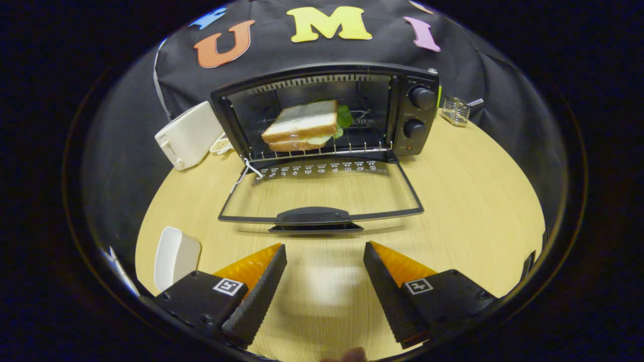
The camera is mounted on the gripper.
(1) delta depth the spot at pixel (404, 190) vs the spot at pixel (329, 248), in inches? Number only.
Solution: 2.4
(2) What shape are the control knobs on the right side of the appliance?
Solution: Round
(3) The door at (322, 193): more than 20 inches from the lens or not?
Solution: no
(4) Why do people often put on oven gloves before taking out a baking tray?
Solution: They protect the hands from being burned by the hot tray.
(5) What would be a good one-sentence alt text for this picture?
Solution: A robot gripper faces an open black toaster oven with a sandwich inside, on a light wooden table.
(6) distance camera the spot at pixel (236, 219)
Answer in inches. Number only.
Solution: 7.4
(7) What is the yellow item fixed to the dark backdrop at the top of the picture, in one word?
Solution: Letter
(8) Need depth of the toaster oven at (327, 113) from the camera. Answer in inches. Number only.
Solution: 8.8
